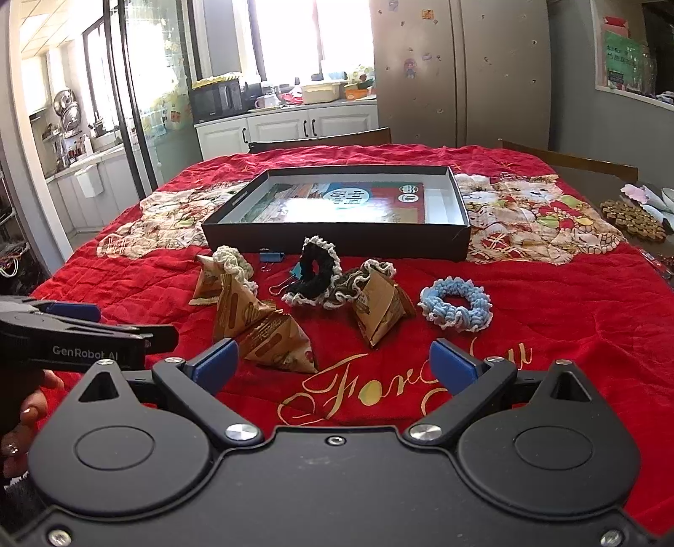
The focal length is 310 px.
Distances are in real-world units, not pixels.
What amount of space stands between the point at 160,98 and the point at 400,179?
7.193 ft

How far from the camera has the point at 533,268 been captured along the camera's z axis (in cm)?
29.5

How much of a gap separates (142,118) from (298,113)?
3.552 ft

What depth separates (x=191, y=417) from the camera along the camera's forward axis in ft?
0.202

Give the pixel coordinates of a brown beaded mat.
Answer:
[632, 215]

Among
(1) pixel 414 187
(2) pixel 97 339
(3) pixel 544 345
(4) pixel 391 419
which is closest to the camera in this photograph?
(2) pixel 97 339

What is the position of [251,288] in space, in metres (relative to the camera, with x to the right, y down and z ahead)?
(-0.081, 0.023, 0.300)

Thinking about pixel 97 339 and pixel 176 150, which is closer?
pixel 97 339

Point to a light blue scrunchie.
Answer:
(457,303)

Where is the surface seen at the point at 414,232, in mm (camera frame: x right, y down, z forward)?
(82, -34, 319)

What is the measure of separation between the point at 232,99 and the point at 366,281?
84.60 inches

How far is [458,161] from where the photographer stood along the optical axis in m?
0.618

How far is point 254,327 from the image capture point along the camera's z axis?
0.225 m

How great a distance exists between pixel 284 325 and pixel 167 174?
2.308 meters

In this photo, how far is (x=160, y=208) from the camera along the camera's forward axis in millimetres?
578

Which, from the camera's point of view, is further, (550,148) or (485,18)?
(550,148)

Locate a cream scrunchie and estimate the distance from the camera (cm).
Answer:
(232, 259), 29.3 cm

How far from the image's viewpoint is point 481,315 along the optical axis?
0.777ft

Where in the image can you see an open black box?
[337,240]

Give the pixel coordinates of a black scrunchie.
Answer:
(316,269)

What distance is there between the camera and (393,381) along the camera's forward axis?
0.208 meters

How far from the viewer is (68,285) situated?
0.368 m
